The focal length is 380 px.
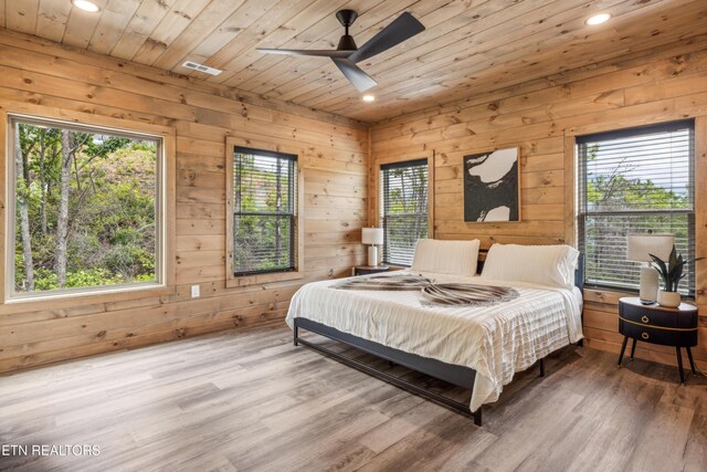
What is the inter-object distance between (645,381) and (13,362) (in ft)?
15.9

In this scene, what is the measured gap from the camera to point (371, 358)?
328 cm

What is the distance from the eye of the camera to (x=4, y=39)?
9.57 feet

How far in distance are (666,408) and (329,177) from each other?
13.3ft

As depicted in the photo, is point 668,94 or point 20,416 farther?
point 668,94

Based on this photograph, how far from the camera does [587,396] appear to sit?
258 cm

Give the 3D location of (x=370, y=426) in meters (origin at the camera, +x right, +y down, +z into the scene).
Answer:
(0.10, 1.11, 2.21)

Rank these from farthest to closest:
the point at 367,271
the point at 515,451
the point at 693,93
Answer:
the point at 367,271, the point at 693,93, the point at 515,451

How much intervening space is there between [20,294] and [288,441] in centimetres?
267

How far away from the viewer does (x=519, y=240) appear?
4.09 metres

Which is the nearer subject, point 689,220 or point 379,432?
point 379,432

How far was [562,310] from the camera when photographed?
303 centimetres

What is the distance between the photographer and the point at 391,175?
546 cm

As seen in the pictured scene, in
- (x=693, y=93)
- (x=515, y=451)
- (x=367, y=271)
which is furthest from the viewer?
(x=367, y=271)

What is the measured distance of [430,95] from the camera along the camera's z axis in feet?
14.6

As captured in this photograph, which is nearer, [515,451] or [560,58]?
[515,451]

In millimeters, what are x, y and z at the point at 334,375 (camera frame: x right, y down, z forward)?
(-149, 1075, 2932)

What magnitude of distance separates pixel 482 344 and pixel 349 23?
7.75 feet

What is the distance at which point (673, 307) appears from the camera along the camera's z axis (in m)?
2.82

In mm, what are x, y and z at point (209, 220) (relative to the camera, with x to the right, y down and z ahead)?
(-1531, -164, 4031)

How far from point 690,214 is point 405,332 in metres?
2.59

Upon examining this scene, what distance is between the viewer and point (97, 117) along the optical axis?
333 centimetres

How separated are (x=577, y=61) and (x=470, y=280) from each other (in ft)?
7.36
